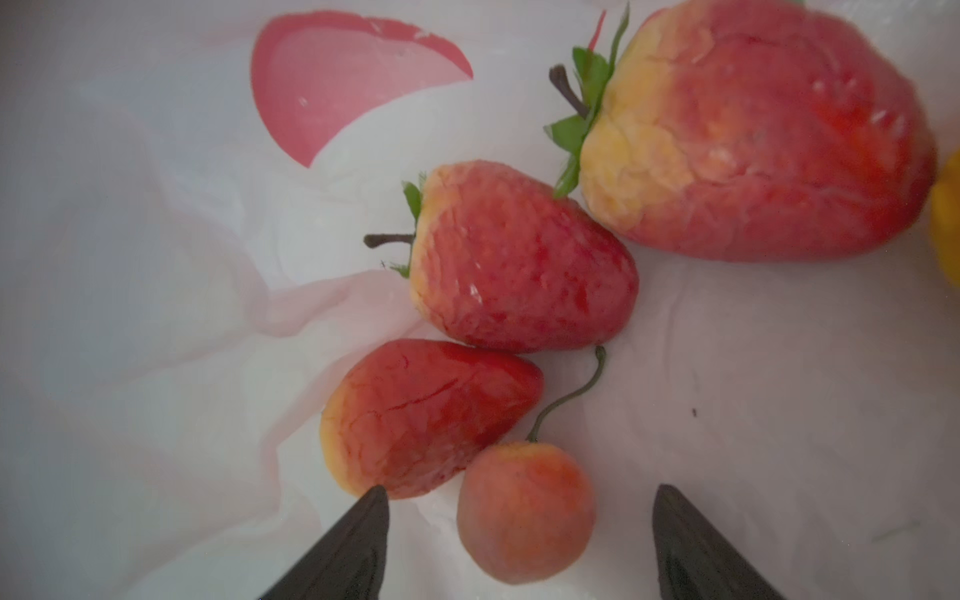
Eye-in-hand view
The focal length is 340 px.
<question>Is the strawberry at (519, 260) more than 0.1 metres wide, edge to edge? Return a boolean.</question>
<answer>false</answer>
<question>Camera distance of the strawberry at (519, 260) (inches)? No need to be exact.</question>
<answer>about 3 inches</answer>
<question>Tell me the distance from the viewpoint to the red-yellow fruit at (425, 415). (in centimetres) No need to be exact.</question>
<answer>about 9 centimetres</answer>
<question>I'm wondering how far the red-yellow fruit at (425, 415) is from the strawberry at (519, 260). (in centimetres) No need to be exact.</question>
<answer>about 5 centimetres</answer>
